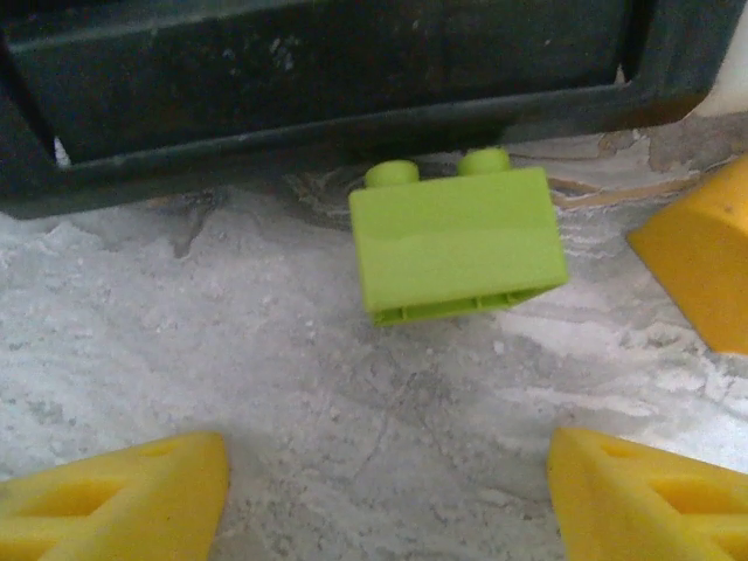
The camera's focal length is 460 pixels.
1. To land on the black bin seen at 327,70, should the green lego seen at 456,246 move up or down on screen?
up
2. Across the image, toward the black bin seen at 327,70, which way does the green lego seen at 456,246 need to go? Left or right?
left
